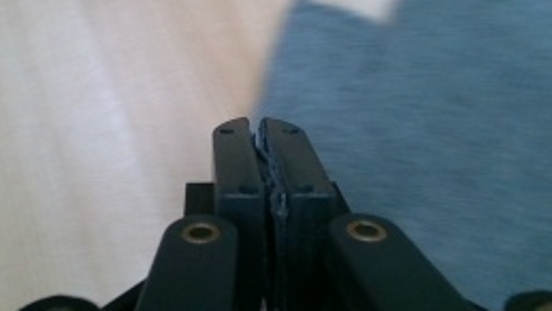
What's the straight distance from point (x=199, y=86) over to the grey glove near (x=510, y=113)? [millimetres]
90
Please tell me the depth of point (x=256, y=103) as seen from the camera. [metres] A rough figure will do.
0.14
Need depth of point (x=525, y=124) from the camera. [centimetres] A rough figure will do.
14
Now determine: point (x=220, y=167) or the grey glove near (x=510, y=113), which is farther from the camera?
grey glove near (x=510, y=113)
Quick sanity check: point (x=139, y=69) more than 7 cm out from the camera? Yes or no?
yes
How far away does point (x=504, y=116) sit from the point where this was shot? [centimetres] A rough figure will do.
14
